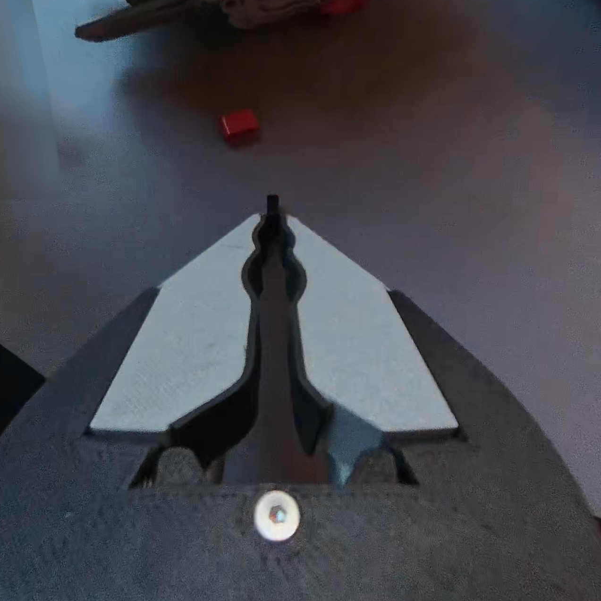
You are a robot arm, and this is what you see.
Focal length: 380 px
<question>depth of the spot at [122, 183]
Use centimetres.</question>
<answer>About 14.3 centimetres</answer>
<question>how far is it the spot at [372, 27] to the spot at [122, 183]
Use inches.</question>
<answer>About 5.3 inches</answer>
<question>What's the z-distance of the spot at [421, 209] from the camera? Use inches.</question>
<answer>About 6.5 inches</answer>
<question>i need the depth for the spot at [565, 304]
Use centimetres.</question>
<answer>About 17.6 centimetres</answer>
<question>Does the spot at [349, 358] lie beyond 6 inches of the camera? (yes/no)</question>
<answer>No</answer>
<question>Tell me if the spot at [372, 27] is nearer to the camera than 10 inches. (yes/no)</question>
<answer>Yes</answer>
